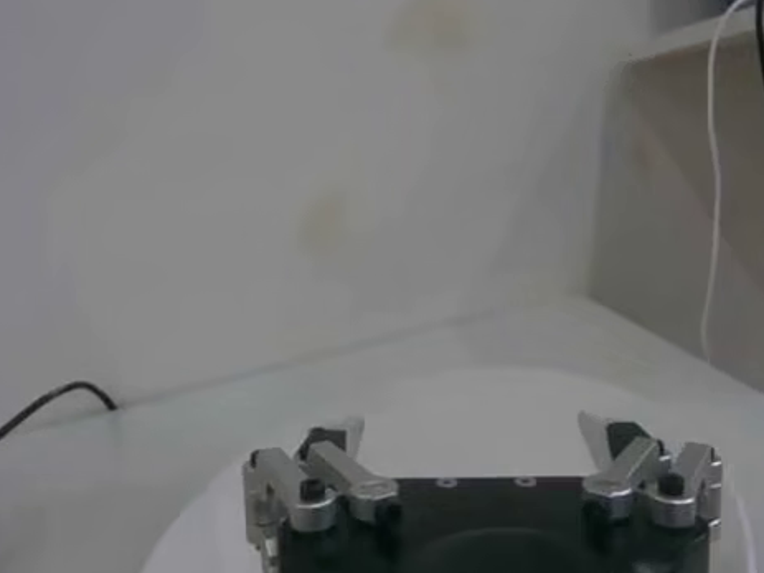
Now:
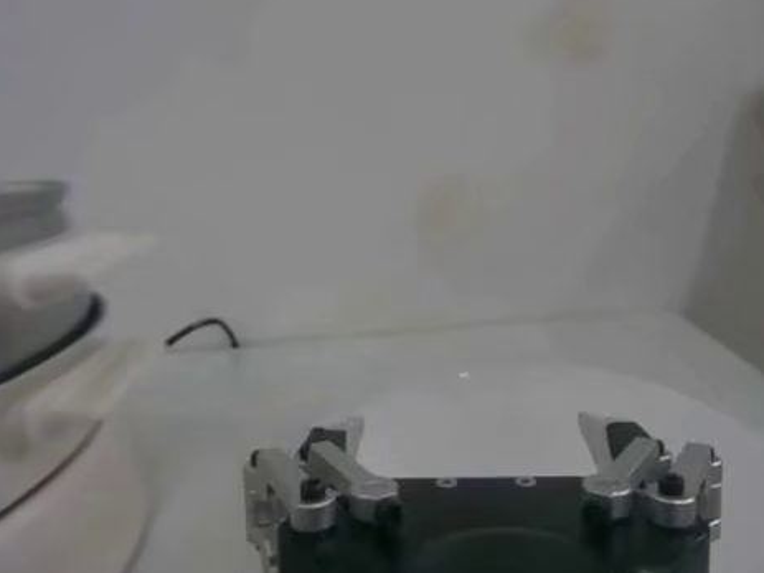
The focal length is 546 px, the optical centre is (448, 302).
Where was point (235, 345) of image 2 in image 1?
[110, 407]
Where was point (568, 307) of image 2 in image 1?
[470, 306]
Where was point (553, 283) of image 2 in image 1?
[450, 283]
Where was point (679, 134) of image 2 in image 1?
[549, 114]
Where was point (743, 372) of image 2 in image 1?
[647, 342]
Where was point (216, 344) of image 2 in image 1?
[85, 410]
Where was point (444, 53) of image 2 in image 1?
[292, 56]
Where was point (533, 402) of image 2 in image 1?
[437, 412]
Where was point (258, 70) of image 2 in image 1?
[80, 96]
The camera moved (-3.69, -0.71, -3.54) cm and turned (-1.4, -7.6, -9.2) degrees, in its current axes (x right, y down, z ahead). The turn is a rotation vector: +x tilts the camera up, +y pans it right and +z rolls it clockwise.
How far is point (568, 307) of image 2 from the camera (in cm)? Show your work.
Match in image 1: (470, 306)
Lens distortion: small
Without the rotation = (470, 306) rotated by (1.4, 7.6, 9.2) degrees = (543, 302)
Parallax in x = 543 − 568 = -25 px
Pixels from centre = 543 − 448 = 95 px
Depth = (focal length × move right − pixels from centre × move ahead) / parallax = (546 × (-3.69) − 95 × (-3.54)) / (-25) = (-2014.74 − (-336.3)) / (-25) = -1678.44 / (-25) = 67.1 cm
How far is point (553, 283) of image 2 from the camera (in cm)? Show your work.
Match in image 1: (450, 283)
Lens distortion: small
Without the rotation = (450, 283) rotated by (1.4, 7.6, 9.2) degrees = (527, 276)
Parallax in x = 527 − 553 = -26 px
Pixels from centre = 527 − 448 = 79 px
Depth = (focal length × move right − pixels from centre × move ahead) / parallax = (546 × (-3.69) − 79 × (-3.54)) / (-26) = (-2014.74 − (-279.66)) / (-26) = -1735.08 / (-26) = 66.7 cm
